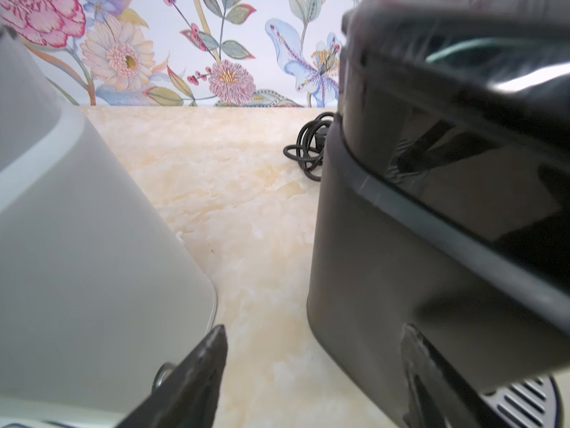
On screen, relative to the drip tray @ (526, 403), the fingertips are higher.
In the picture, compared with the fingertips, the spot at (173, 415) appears lower.
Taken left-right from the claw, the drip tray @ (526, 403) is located 16.8 centimeters right.
